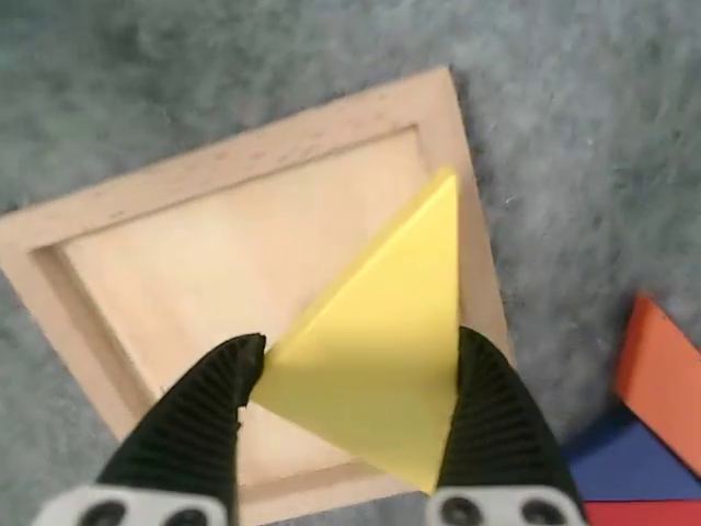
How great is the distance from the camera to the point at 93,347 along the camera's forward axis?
0.148 m

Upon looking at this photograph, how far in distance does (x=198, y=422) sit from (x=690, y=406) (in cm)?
15.5

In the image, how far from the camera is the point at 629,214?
0.470 feet

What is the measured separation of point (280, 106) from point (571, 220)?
0.287 ft

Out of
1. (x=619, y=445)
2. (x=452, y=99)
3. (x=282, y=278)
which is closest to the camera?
(x=452, y=99)

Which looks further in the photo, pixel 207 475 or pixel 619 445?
pixel 619 445

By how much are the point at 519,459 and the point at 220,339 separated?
0.097 m

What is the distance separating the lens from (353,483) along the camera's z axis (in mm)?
167

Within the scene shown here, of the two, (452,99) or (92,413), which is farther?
(92,413)

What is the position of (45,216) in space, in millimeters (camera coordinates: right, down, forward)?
(-78, -11, 131)

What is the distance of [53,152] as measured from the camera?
0.131 metres

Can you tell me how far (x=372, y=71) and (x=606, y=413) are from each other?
5.48 inches

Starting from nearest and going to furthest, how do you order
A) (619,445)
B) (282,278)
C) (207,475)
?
1. (207,475)
2. (282,278)
3. (619,445)

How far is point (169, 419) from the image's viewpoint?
9.0 centimetres

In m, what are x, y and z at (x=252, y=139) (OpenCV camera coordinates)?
(-0.023, -0.029, 0.124)

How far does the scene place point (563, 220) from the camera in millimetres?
143

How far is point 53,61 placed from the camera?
4.82 inches

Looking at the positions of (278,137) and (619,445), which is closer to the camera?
(278,137)

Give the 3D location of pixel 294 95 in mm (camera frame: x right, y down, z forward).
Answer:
(-13, -42, 130)

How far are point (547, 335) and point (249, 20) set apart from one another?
0.415 feet

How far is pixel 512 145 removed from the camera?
0.440 feet

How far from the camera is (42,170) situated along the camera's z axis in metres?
0.132

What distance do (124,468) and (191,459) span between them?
0.010m
